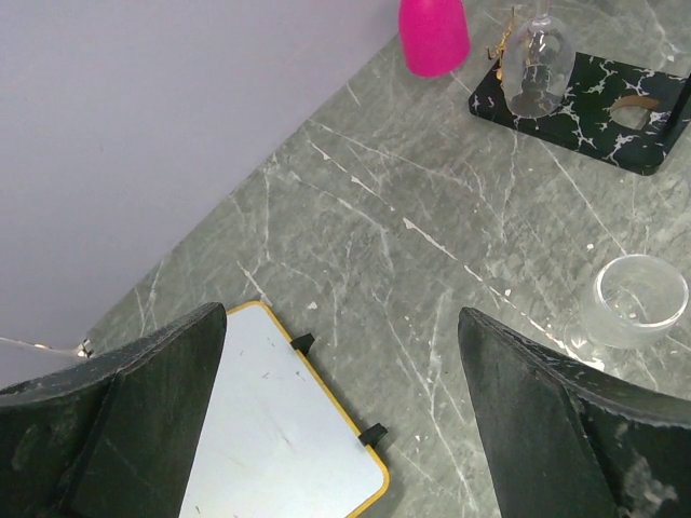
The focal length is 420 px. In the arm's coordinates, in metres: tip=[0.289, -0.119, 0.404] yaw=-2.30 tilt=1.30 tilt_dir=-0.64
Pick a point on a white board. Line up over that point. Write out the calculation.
White board: at (282, 452)
Spot straight below the gripper: (454, 409)
Offset right in the image ~ -0.181 m
Offset up in the image ~ -0.046 m
Image right, in the arm's axes = (cos(yaw), sin(yaw)) = (cos(-2.30), sin(-2.30)) = (-0.666, -0.746)
Image up, in the arm's axes = (-sin(yaw), cos(yaw)) = (0.746, -0.666)
Move = offset right * image right + offset up * image up = -0.181 * (-0.666, -0.746) + (-0.046) * (0.746, -0.666) = (0.086, 0.166) m
New position = tip + move = (0.289, -0.119) + (0.086, 0.166) = (0.375, 0.047) m
Distance to move = sqrt(0.086**2 + 0.166**2) = 0.187 m
Lined up before the move (within 0.02 m)? 0.187 >= 0.02, so no
